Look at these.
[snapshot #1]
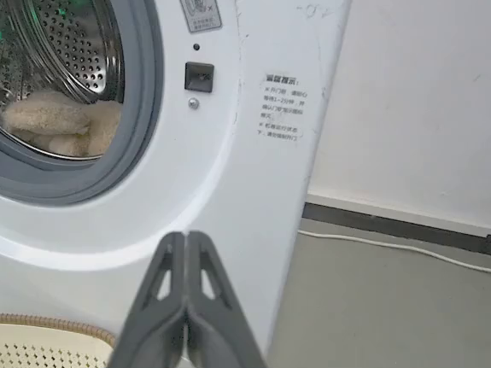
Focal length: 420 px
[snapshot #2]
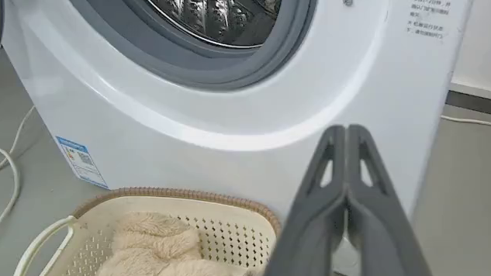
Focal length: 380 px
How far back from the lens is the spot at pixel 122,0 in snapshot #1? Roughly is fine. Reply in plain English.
Somewhere near 35 centimeters.

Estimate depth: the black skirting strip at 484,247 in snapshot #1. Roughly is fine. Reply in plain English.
Roughly 94 centimeters.

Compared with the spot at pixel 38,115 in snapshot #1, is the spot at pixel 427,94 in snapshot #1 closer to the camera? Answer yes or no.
no

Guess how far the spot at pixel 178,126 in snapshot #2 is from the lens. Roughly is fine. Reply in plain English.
I'd say 58 centimeters.

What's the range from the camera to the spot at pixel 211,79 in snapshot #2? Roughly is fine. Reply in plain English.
Its depth is about 50 centimeters.

